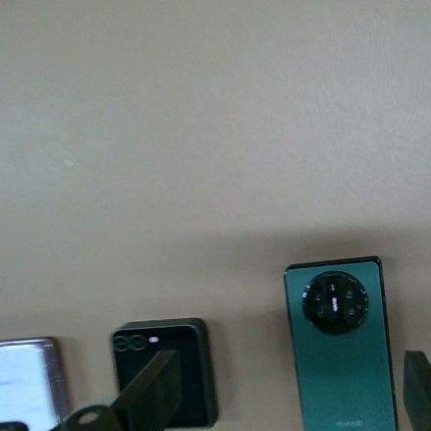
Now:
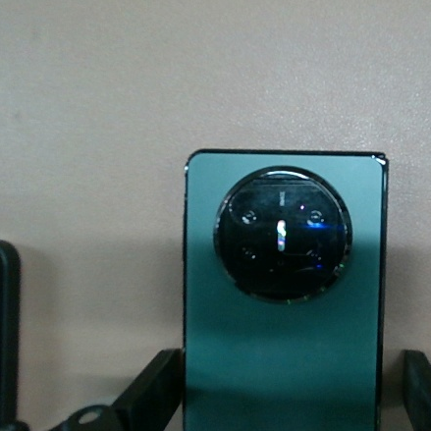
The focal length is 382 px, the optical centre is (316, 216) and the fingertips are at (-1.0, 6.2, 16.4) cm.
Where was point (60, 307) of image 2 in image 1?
[229, 349]
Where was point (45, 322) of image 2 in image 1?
[224, 359]
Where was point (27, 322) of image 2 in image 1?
[216, 360]
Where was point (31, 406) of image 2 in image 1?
[226, 406]
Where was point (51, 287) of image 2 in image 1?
[223, 339]
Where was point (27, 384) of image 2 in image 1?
[221, 393]
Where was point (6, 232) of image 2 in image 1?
[197, 314]
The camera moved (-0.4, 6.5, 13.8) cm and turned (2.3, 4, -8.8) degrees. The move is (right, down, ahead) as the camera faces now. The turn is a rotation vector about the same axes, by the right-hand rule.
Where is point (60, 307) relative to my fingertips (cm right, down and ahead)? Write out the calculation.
Match in image 1: (229, 349)
Lens distortion: small
Corrected for the turn = (229, 349) rotated by (-2.3, -4, 8.8) degrees = (178, 352)
Disparity in x = 178 - 60 = 118 px
Pixels from centre = 178 - 316 = -138 px
Depth = (focal length × move right - pixels from centre × move ahead) / disparity = (382 × (-0.4) - (-138) × 13.8) / 118 = (-152.8 - (-1904.4)) / 118 = 1751.6 / 118 = 14.8 cm
Right of the camera = (x - centre x) × depth / focal length = (60 - 316) × 14.8 / 382 = -9.9 cm
Down from the camera = (y - centre y) × depth / focal length = (307 - 216) × 14.8 / 382 = 3.5 cm
Offset = (right, down, depth) - fingertips = (-9.9, 3.5, 14.8) - (-1.0, 6.2, 16.4) = (-8.9, -2.7, -1.6) cm
Would closing now pinch that exact spot? no
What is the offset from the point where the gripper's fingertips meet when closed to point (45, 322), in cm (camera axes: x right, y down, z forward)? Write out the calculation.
Match in image 1: (224, 359)
Lens distortion: small
Corrected for the turn = (224, 359) rotated by (-2.3, -4, 8.8) degrees = (171, 361)
Disparity in x = 171 - 45 = 126 px
Pixels from centre = 171 - 316 = -145 px
Depth = (focal length × move right - pixels from centre × move ahead) / disparity = (382 × (-0.4) - (-145) × 13.8) / 126 = (-152.8 - (-2001)) / 126 = 1848.2 / 126 = 14.7 cm
Right of the camera ≈ -10.6 cm
Down from the camera ≈ 4.1 cm
Offset = (right, down, depth) - fingertips = (-10.6, 4.1, 14.7) - (-1.0, 6.2, 16.4) = (-9.6, -2.1, -1.7) cm
Would closing now pinch that exact spot? no
